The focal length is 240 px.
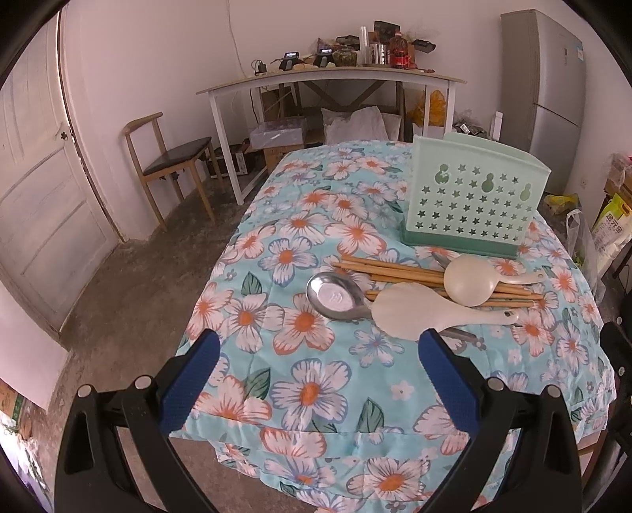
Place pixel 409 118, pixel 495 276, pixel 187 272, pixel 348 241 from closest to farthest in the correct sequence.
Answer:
pixel 495 276 < pixel 348 241 < pixel 187 272 < pixel 409 118

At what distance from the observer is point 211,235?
119.1 centimetres

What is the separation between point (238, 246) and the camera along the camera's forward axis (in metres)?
0.32

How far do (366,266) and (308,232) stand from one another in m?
0.09

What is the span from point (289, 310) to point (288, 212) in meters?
0.17

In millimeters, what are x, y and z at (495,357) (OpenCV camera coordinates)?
(172, 88, 173)

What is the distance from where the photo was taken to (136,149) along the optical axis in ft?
3.30

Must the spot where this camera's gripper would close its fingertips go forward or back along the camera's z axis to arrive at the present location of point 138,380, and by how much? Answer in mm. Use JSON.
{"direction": "back", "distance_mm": 71}

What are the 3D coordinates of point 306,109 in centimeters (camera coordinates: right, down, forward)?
(-7.2, -127.7, 169.2)

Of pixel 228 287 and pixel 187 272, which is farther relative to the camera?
pixel 187 272

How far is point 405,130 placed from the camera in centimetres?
156.7

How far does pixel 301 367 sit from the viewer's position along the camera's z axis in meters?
0.20

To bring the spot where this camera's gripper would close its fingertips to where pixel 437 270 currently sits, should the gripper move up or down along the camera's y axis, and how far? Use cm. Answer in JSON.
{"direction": "up", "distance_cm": 3.0}

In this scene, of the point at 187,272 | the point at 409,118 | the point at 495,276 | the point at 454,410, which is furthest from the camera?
the point at 409,118

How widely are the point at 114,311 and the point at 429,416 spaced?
129.8 centimetres

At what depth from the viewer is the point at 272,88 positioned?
1.45m

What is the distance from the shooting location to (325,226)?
0.30 m

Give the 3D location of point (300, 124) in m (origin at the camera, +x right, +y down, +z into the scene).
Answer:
(-0.084, -0.781, 1.181)

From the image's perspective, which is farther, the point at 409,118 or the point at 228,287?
the point at 409,118

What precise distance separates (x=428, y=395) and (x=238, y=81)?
1.21 metres

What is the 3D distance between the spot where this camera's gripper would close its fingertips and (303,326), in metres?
0.10

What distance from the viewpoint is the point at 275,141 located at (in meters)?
1.17

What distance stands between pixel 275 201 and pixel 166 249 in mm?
1058

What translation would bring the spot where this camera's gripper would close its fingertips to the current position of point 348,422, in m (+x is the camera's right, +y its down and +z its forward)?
(0.026, 0.088, 0.030)

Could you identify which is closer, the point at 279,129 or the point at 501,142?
the point at 279,129

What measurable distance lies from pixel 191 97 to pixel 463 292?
199.5 cm

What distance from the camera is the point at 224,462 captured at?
0.17m
